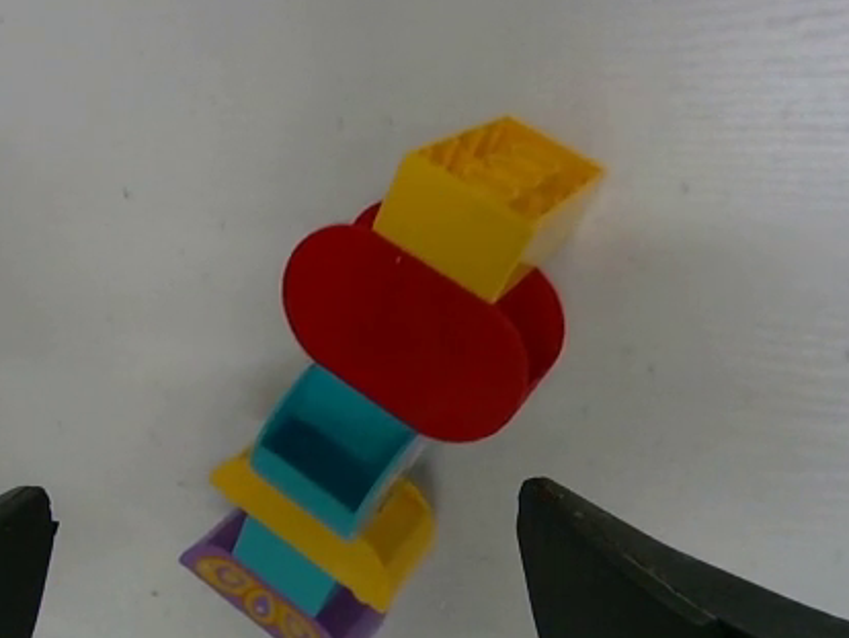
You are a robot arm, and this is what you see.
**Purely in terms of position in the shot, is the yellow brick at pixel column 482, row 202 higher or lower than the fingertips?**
Higher

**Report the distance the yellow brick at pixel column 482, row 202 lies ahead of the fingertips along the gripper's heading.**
2.1 in

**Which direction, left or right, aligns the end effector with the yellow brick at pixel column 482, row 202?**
Right

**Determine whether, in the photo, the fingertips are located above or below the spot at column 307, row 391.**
Below

